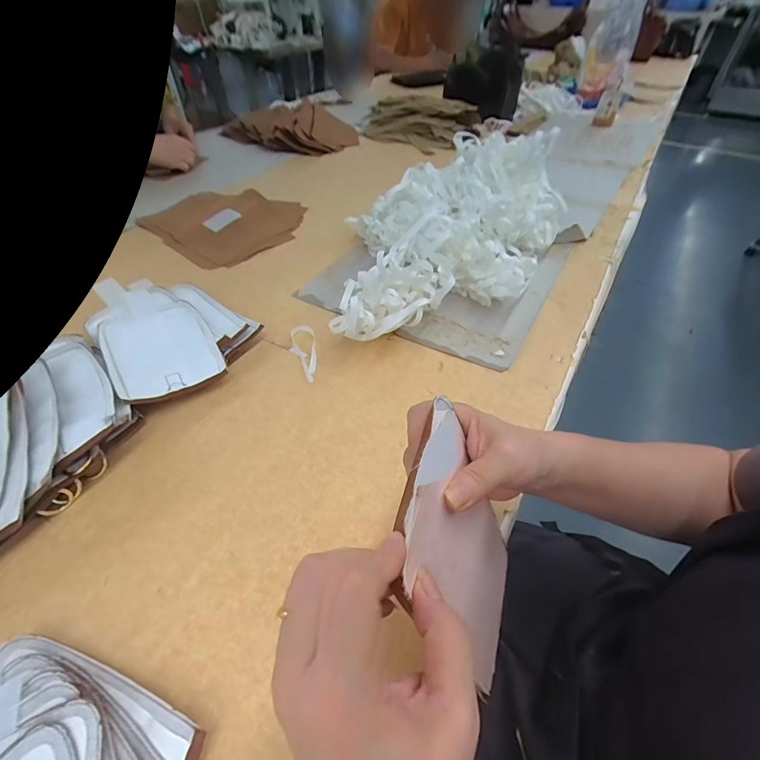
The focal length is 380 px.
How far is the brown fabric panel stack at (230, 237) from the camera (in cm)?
79.0
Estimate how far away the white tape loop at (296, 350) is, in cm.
52.5
